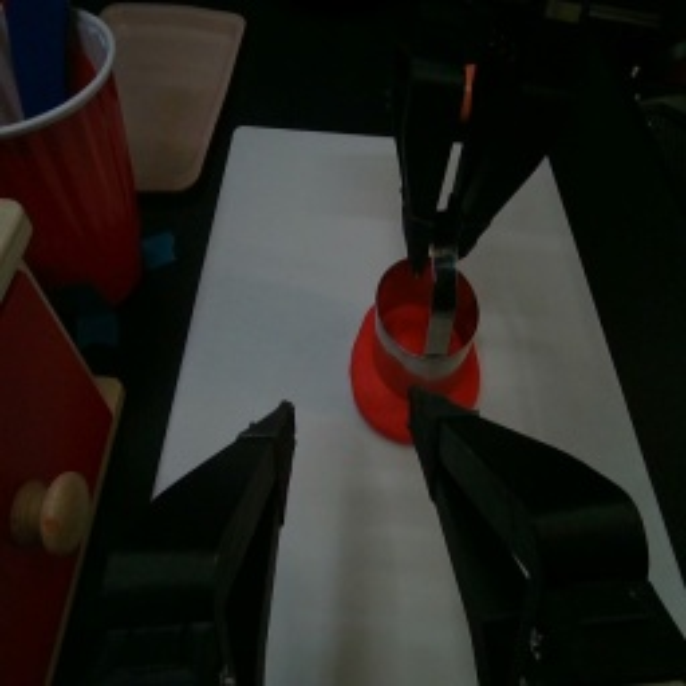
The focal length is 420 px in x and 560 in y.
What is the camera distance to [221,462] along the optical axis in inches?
3.97

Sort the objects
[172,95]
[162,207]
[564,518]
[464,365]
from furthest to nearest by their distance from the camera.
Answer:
[172,95] > [162,207] > [464,365] > [564,518]

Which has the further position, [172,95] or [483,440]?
[172,95]

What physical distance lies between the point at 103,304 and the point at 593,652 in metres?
0.28

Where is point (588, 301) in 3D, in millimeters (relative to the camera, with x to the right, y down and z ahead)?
(167, -24, 287)

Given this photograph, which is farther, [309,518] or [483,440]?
[309,518]

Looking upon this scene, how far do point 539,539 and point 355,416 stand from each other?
0.17 meters

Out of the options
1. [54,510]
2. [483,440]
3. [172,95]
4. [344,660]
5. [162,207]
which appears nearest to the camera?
[483,440]

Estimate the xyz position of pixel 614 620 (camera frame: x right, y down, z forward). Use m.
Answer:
(0.044, 0.033, 0.068)

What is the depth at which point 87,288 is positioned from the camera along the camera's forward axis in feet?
0.80

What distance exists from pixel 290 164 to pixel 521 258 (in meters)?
0.18

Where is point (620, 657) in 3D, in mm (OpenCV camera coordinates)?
(42, 36, 64)

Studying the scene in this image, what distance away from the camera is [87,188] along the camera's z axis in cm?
21.0

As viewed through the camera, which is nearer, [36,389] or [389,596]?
[36,389]

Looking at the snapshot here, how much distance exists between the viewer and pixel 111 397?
9.17 inches

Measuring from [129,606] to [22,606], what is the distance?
0.13m

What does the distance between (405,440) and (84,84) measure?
0.24m

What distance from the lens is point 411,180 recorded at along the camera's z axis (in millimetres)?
182

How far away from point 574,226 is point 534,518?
0.989 ft

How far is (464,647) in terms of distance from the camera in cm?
19.1

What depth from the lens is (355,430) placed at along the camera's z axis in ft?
0.78

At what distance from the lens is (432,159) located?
0.577 ft

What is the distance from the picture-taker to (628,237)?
1.043ft
